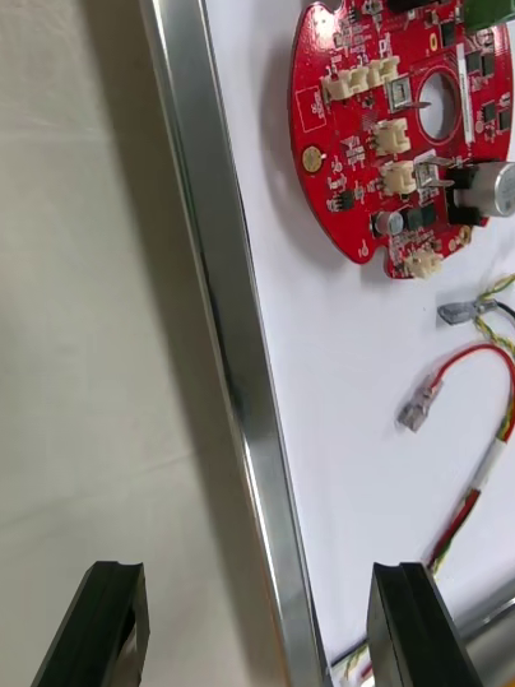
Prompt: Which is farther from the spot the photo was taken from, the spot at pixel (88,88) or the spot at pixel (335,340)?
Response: The spot at pixel (335,340)

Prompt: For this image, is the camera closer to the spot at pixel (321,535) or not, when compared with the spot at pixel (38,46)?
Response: No

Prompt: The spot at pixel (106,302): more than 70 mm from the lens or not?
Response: Yes

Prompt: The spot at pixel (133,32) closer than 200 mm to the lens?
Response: Yes

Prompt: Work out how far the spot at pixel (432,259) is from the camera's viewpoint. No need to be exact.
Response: 151 mm

